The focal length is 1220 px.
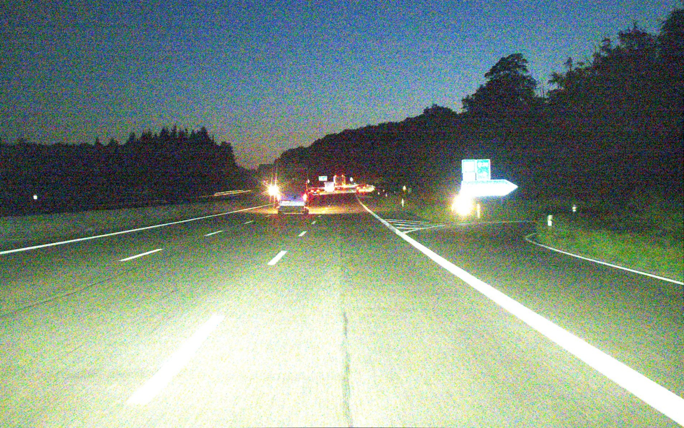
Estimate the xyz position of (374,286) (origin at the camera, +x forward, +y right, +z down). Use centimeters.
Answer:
(2007, 58, 126)

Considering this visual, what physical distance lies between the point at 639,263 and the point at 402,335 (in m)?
15.0

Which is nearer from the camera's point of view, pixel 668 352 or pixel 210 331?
pixel 668 352

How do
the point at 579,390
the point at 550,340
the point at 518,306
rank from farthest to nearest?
the point at 518,306 → the point at 550,340 → the point at 579,390

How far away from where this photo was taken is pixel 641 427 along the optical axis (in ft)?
26.6

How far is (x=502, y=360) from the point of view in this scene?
1154 cm

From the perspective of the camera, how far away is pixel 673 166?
155 feet

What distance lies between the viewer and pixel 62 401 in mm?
8936

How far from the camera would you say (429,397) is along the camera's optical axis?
9352mm

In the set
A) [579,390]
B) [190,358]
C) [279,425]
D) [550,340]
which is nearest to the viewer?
[279,425]

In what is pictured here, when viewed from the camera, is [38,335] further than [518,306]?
No

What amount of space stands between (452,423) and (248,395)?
1.84m

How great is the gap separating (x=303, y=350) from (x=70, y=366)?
2.37 metres

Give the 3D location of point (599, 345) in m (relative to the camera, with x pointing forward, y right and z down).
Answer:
(12.60, 2.67, 1.39)

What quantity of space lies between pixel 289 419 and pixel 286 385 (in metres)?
1.52

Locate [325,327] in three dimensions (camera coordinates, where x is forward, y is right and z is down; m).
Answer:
(14.18, -0.17, 1.36)

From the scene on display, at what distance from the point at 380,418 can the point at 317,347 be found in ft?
12.9

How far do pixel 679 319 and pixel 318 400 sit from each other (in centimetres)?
781

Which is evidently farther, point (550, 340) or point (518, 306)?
point (518, 306)

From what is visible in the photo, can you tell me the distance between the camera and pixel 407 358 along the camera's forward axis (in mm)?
11397

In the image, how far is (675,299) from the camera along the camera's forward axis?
18532mm

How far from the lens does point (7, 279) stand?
2153 cm

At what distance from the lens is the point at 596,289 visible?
20190mm
